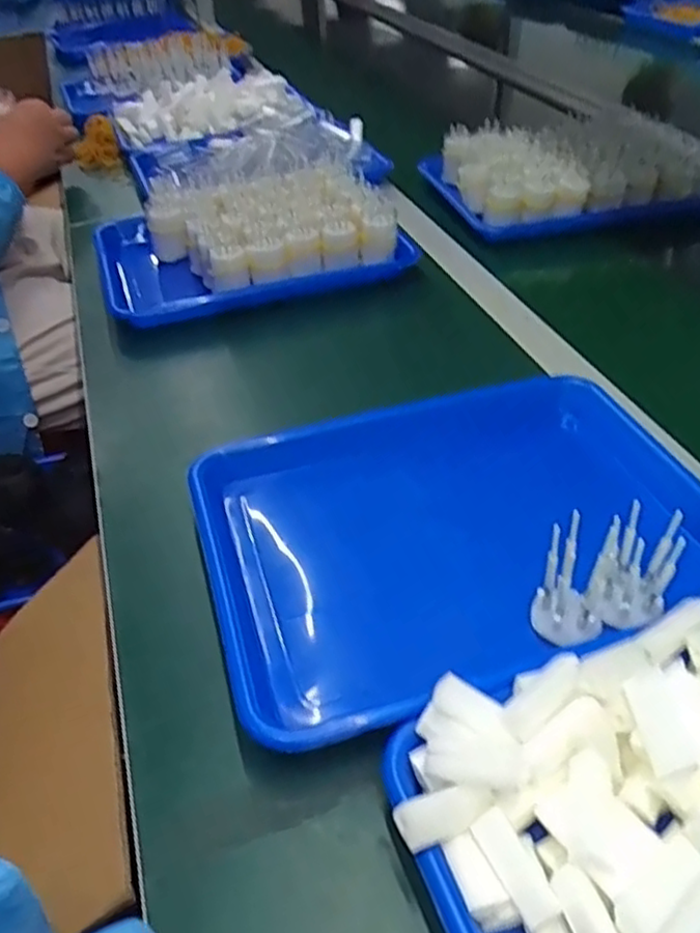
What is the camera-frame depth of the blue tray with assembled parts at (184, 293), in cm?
80.9
